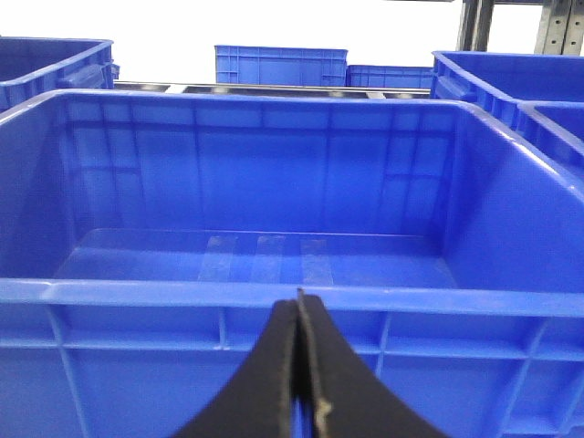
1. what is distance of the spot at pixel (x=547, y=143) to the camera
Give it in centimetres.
About 39.1 centimetres.
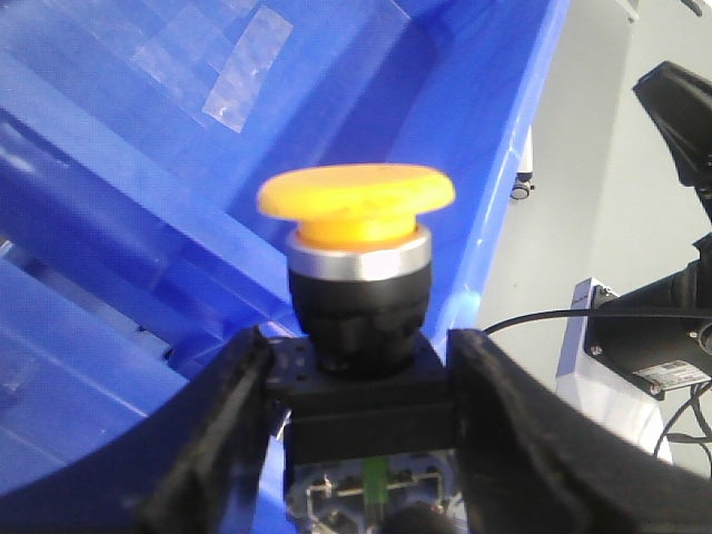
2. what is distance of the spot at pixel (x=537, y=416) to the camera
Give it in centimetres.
About 7.6 centimetres.
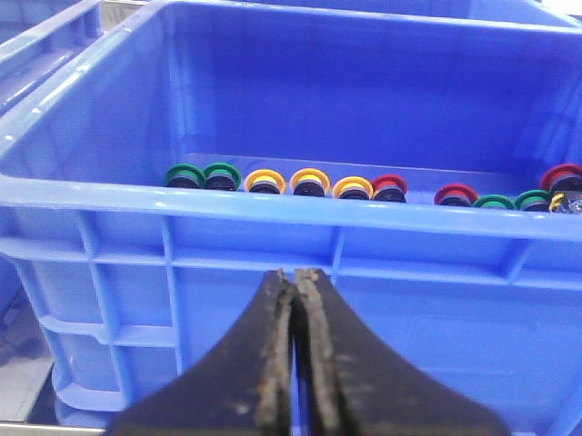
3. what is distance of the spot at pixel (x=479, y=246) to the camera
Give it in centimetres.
About 17.2 centimetres.
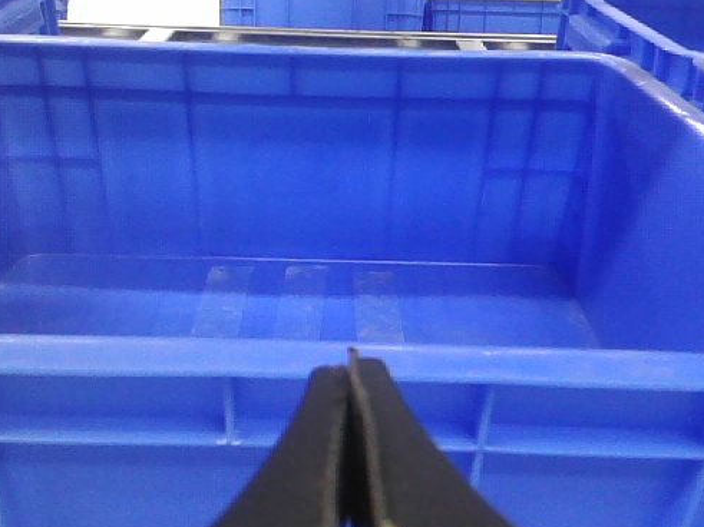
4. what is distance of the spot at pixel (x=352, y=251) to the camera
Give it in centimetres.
About 51.7 centimetres.
